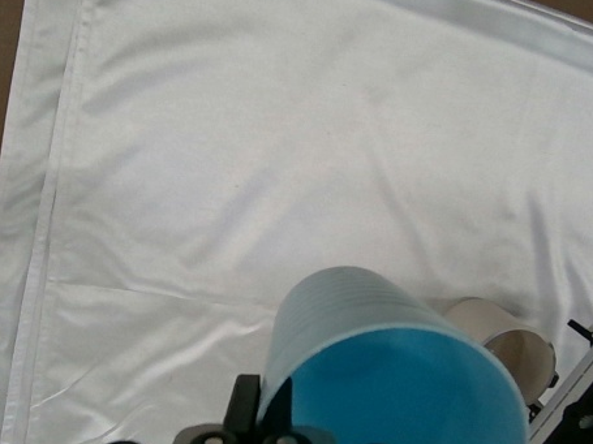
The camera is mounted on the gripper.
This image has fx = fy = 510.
Operator: What's the z-distance of the cloth located at (305,146) from the camera?
A: 0.49 m
B: 0.31 m
C: 0.79 m
Robot: A
Operator: The spot at (316,74) or the spot at (373,388), which one's closer?
A: the spot at (373,388)
B: the spot at (316,74)
Robot: A
Operator: Guess how far the cup located at (395,391) is from the lens.
A: 0.11 m
B: 0.20 m
Robot: B
Operator: Estimate how far from the lens the spot at (458,134) is.
A: 0.13 m
B: 0.52 m
C: 0.26 m
D: 1.04 m
Robot: B
Operator: Could you estimate how far the spot at (323,166) is from the camera?
A: 0.50 m
B: 0.73 m
Robot: A
Operator: From where this photo was taken, how far away is the spot at (445,392)?
A: 1.69 m
B: 0.18 m
C: 0.38 m
D: 0.80 m
Robot: B
